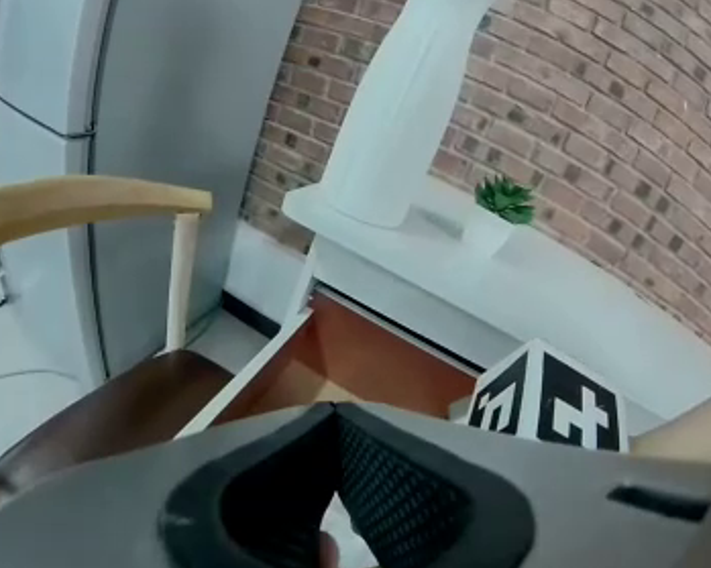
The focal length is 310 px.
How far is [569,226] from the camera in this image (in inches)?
28.05

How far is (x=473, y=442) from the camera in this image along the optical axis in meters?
0.08

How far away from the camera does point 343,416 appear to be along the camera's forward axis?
0.10 m

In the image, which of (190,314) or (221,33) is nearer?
(221,33)

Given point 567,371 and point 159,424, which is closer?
point 567,371

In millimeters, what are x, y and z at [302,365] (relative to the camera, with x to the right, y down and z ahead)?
(-75, 118, 434)

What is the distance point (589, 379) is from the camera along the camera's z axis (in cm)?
13.6

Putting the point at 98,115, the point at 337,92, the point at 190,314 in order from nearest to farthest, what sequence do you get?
the point at 98,115 < the point at 337,92 < the point at 190,314

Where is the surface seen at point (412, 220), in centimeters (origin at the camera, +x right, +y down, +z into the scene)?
(6.3, -6.9, 33.3)

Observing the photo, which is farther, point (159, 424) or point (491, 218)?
point (159, 424)

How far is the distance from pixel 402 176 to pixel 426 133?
42mm

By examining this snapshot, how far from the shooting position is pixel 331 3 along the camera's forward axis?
63.0 cm

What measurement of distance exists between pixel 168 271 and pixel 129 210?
0.51 m

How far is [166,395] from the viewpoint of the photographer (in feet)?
1.23

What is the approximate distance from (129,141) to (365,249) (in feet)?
1.60

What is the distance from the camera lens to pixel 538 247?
53.4cm

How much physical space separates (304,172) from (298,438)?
0.88 meters

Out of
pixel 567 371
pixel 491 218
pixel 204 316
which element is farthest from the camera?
pixel 204 316

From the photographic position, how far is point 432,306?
30.8 centimetres

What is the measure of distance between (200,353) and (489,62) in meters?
1.19

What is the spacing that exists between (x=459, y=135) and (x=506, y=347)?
1.976 ft

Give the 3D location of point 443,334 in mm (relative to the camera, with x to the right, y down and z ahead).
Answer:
(92, 54, 321)

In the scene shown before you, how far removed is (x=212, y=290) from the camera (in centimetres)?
101.7
